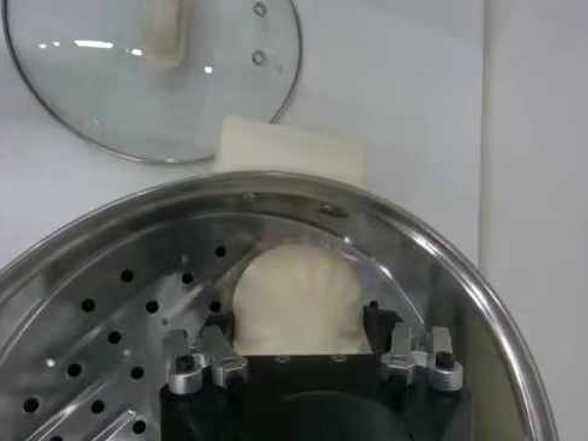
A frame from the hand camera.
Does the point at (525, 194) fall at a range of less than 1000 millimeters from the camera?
yes
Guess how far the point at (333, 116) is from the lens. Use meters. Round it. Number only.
0.43
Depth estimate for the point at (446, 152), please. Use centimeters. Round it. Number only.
45
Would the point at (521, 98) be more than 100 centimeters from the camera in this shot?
no
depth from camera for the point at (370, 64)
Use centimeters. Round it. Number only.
45
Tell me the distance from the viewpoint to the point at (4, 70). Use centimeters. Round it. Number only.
35
